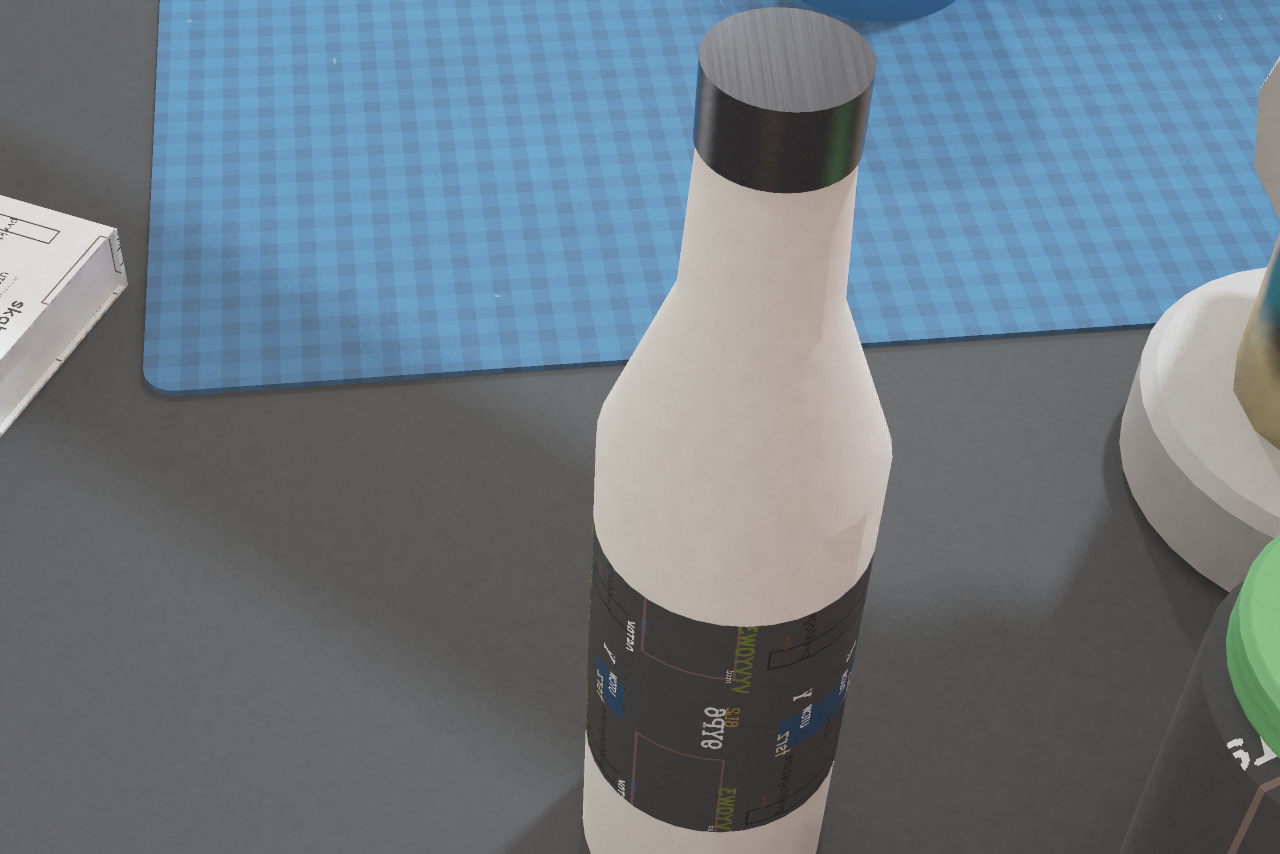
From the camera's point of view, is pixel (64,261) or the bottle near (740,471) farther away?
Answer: Comparing pixel (64,261) and the bottle near (740,471), the more distant object is pixel (64,261).
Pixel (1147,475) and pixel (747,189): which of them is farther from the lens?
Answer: Of the two, pixel (1147,475) and pixel (747,189), the farther is pixel (1147,475).
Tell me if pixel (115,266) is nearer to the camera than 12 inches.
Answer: nope
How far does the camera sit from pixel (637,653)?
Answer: The z-distance from the camera to pixel (637,653) is 16.3 inches.
